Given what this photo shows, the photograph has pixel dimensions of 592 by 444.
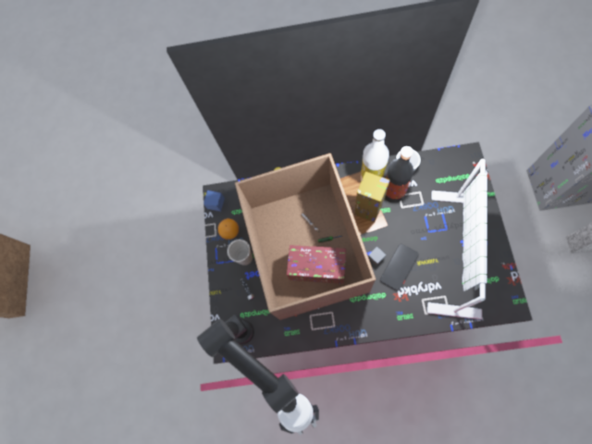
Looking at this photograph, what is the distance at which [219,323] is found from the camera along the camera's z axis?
934mm

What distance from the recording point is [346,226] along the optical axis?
1.402 meters

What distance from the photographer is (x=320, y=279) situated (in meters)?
1.348

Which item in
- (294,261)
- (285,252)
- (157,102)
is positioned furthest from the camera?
(157,102)

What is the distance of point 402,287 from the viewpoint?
1.364m

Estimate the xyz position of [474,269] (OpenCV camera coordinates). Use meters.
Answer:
(0.468, 0.125, 1.128)

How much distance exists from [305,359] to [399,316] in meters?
0.936

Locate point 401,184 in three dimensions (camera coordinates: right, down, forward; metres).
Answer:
(0.321, -0.114, 1.302)

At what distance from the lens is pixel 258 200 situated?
1444mm

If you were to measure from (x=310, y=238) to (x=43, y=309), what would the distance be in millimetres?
1752

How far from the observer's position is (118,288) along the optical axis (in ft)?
7.710

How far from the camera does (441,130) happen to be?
2462 millimetres

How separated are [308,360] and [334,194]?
1032mm

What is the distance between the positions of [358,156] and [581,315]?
1.339 meters

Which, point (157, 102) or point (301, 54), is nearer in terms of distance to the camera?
point (301, 54)

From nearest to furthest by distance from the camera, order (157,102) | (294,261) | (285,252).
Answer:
(294,261)
(285,252)
(157,102)

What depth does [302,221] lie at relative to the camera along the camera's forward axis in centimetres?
146.1

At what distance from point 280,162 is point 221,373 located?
1.111m

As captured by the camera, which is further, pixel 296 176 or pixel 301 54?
pixel 301 54

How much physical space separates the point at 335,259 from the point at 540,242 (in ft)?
4.747

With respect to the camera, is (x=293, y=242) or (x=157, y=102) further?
(x=157, y=102)

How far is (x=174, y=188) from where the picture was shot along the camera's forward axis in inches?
98.76

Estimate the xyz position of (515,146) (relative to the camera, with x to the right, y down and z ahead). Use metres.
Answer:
(1.223, -0.420, 2.390)
